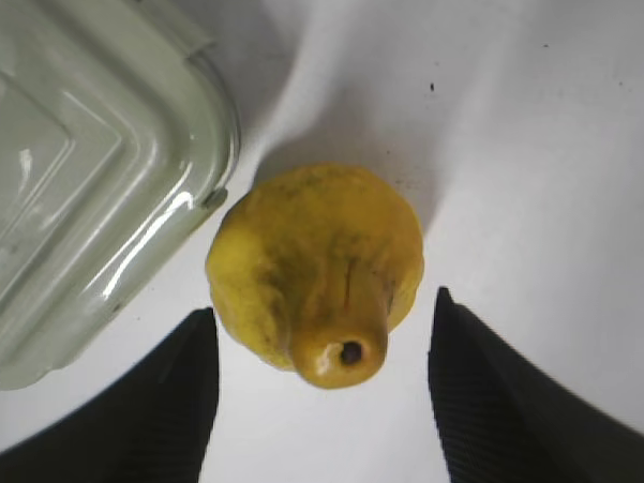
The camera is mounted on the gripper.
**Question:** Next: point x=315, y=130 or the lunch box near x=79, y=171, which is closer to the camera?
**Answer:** lunch box near x=79, y=171

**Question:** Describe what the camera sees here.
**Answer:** A rounded yellow object with a stubby end and a dark spot sits between two dark gripper fingers on a white surface, next to a greenish-grey plastic container or lid.

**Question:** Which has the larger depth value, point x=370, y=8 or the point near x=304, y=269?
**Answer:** point x=370, y=8

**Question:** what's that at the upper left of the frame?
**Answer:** greenish-grey plastic container or lid

